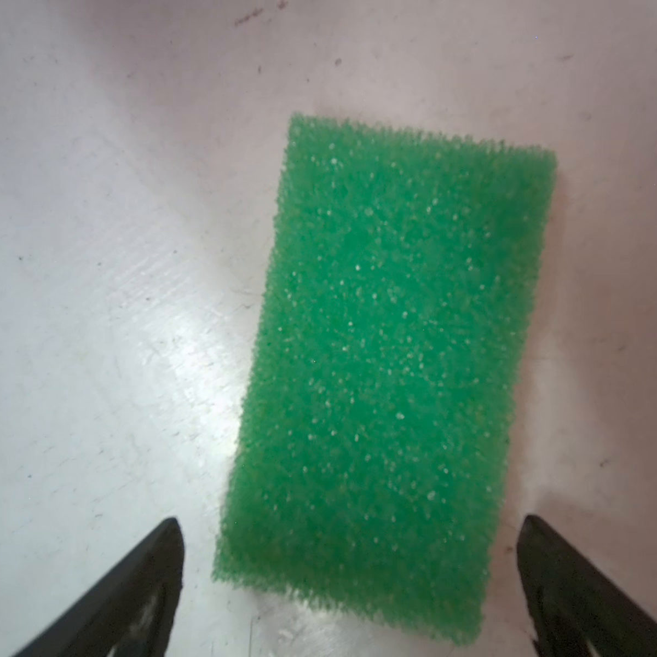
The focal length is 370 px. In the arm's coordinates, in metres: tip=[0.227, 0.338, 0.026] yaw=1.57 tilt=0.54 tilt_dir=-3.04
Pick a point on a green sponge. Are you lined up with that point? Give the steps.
Green sponge: pixel (367, 489)
Where the gripper would land: (353, 514)
Offset right in the picture ≈ 0.004 m
Offset up in the picture ≈ 0.007 m
Picture right, in the arm's axes = (cos(yaw), sin(yaw)) = (cos(1.57), sin(1.57)) = (0.001, 1.000)
Picture up, in the arm's axes = (-sin(yaw), cos(yaw)) = (-1.000, 0.001)
Move = offset right × picture right + offset up × picture up = 0.004 × (0.001, 1.000) + 0.007 × (-1.000, 0.001) = (-0.007, 0.004) m
Goal = tip + move = (0.227, 0.338) + (-0.007, 0.004) = (0.220, 0.342) m
Length of the move = √((-0.007)² + 0.004²) = 0.008 m
Lined up (within 0.02 m)? 0.008 < 0.02, so yes
